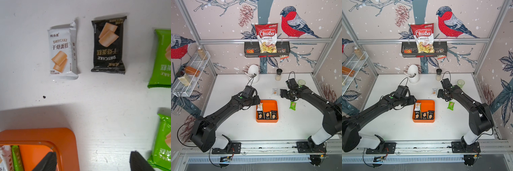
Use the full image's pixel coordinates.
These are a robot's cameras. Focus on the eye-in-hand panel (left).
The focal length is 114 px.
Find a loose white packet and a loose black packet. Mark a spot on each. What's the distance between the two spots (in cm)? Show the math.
Loose white packet: pixel (63, 53), depth ~ 19.0 cm
Loose black packet: pixel (108, 45), depth ~ 17.1 cm
Difference in the image plane ~ 7.2 cm
Depth difference = 19.0 - 17.1 = 1.9 cm
Total distance = sqrt(difference in the image plane**2 + depth difference**2) = sqrt(7.2**2 + 1.9**2) = 7.4 cm
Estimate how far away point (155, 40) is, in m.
0.168
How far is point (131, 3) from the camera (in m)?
0.173
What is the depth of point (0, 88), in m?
0.246
